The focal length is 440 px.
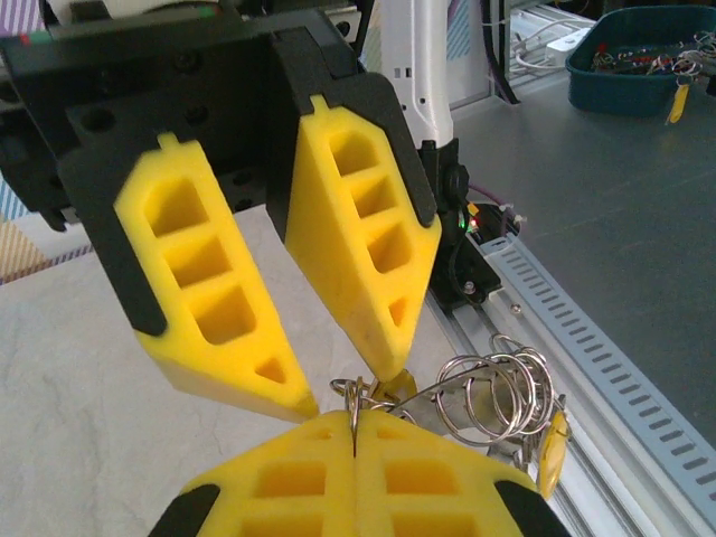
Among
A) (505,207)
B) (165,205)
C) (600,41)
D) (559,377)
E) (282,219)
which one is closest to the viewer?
(165,205)

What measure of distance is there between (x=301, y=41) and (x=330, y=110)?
1.8cm

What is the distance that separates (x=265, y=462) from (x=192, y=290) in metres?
0.03

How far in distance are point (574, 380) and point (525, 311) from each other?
0.08 m

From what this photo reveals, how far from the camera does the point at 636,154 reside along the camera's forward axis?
21.96 inches

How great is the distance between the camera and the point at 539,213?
52.6cm

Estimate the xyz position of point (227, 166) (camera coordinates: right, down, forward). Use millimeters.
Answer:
(-36, -31, 129)

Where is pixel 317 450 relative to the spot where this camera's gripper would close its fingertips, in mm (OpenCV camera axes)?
(-7, -5, -19)

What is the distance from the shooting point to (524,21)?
931 millimetres

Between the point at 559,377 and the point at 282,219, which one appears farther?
the point at 559,377

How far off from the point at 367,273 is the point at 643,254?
1.516 ft

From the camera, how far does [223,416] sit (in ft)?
1.43

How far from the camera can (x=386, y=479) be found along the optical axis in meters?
0.07

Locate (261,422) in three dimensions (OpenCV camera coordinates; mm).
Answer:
(-87, 146, 420)

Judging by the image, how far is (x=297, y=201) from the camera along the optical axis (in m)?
0.12

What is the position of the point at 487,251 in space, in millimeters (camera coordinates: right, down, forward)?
(156, -22, 506)

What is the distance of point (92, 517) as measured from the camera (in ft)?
1.29

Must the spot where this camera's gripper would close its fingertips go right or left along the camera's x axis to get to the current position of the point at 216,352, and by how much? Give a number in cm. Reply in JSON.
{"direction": "left", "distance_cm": 2.6}

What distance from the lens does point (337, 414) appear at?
0.285ft

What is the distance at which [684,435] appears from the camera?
0.33 metres

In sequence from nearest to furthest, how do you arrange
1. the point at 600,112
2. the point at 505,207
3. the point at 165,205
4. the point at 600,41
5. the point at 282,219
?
the point at 165,205 → the point at 282,219 → the point at 505,207 → the point at 600,112 → the point at 600,41

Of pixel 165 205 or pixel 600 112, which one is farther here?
pixel 600 112

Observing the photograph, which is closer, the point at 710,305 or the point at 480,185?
the point at 710,305

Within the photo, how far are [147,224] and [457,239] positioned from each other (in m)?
0.44

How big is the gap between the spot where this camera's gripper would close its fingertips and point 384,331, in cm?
2.3

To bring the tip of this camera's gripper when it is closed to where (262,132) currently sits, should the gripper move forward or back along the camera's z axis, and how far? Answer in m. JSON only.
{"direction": "forward", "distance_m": 0.031}

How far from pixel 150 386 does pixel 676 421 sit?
49.6 cm
